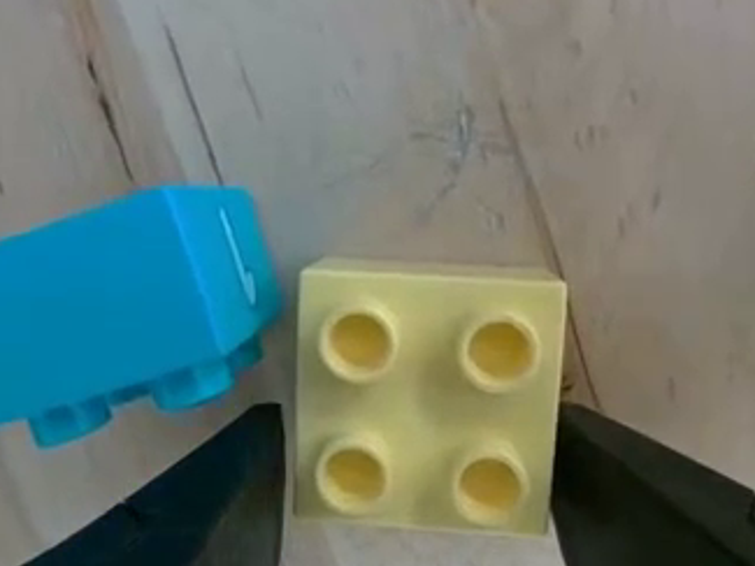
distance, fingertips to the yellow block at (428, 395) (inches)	1
